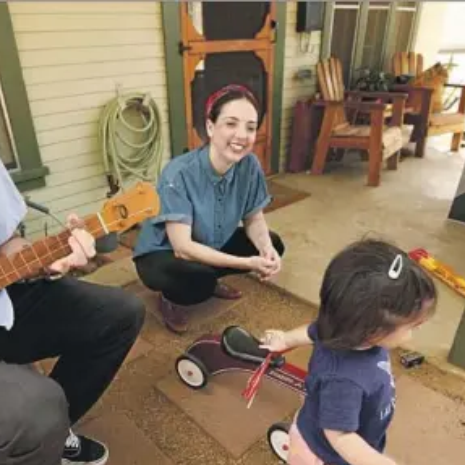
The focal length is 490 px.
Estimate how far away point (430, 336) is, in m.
1.624
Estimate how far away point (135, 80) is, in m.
2.323
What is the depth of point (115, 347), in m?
1.195
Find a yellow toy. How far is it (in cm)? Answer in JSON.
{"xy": [441, 273], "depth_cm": 192.5}
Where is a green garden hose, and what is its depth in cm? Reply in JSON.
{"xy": [132, 138], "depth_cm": 239.2}
